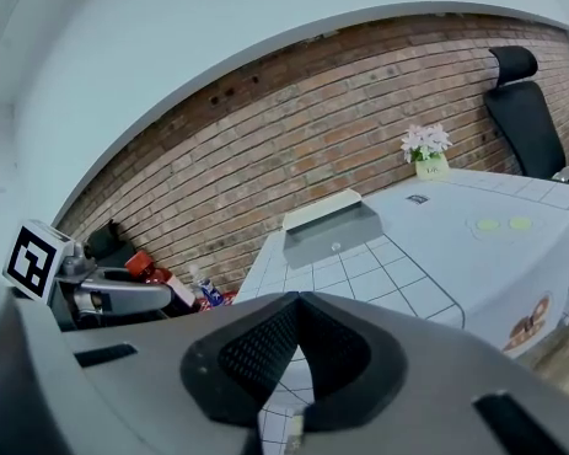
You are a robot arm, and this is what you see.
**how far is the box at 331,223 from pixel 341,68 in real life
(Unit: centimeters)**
62.3

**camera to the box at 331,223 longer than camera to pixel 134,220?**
no

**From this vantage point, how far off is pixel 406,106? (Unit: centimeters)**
57.2

